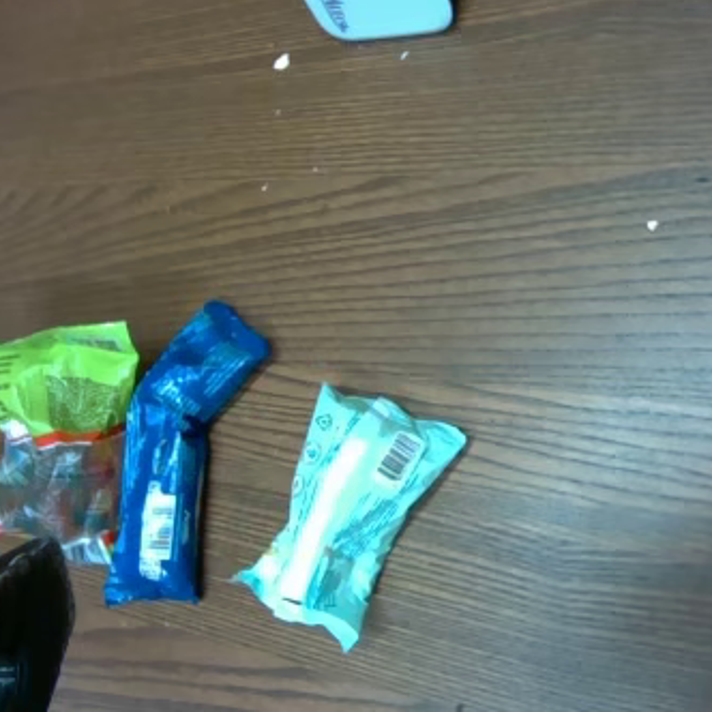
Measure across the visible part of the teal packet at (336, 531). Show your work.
Actual span ≈ 12.0 cm
Endpoints: (294, 620), (398, 406)
Span in pixels = sqrt((398 - 294)^2 + (620 - 406)^2) = 238 px
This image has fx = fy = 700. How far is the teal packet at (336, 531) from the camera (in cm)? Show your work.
Distance = focal length * actual span / span in pixels = 700 * 12.0 / 238 = 35.3 cm
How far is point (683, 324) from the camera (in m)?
0.341
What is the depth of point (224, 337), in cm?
42.0
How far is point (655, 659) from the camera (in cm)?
31.7
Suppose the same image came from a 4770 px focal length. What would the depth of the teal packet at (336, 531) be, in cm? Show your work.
Distance = focal length * actual span / span in pixels = 4770 * 12.0 / 238 = 240.5 cm
